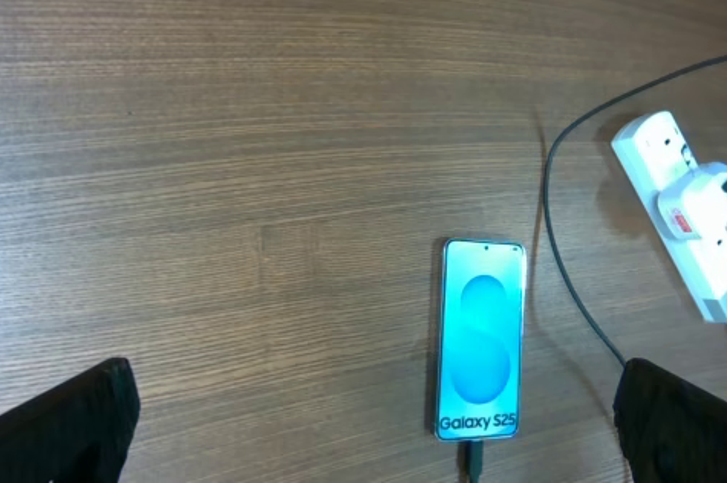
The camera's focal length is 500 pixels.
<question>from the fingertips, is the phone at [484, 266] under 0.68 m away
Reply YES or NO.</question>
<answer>YES</answer>
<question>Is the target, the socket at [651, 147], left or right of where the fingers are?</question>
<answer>right</answer>
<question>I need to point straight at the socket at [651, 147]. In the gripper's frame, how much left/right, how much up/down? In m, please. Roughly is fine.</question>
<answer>0.23 m to the right, 0.07 m down</answer>
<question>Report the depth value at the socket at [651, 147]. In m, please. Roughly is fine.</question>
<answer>approx. 0.42 m</answer>
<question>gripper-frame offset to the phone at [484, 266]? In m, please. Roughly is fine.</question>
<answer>0.08 m to the right, 0.13 m down, 0.24 m forward</answer>
